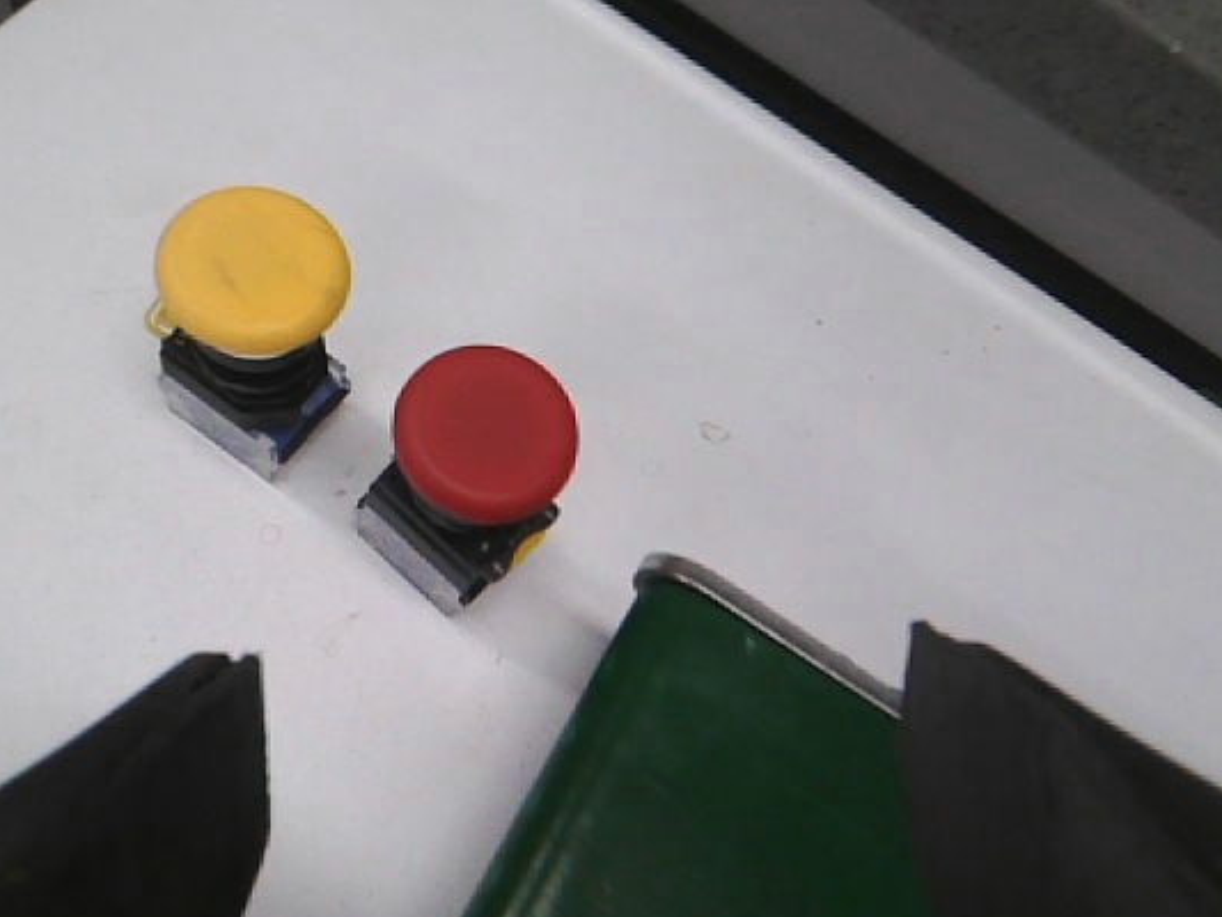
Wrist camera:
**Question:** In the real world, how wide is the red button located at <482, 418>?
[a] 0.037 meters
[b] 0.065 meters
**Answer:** a

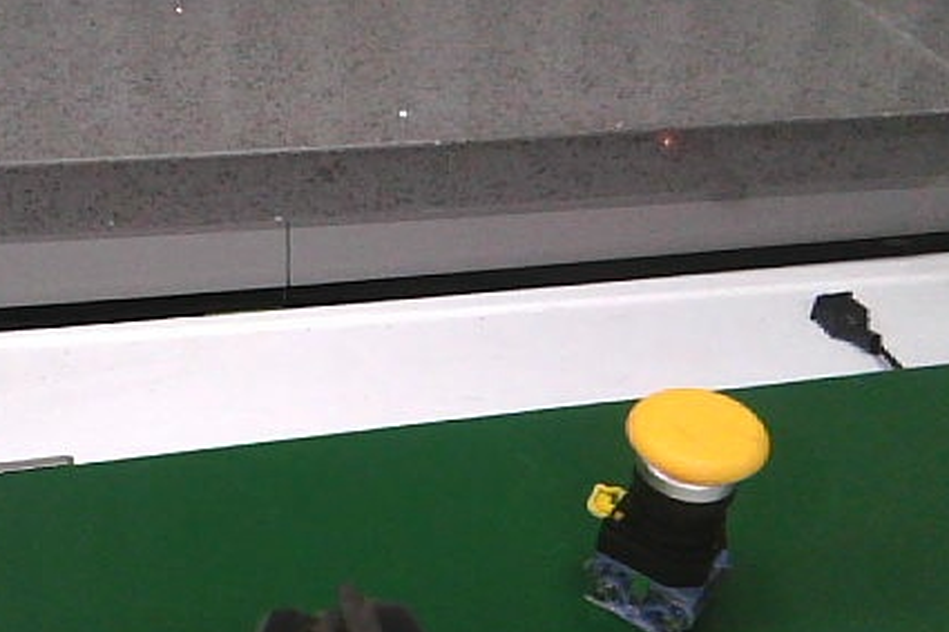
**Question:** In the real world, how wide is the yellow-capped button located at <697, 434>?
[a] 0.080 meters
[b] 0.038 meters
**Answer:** b

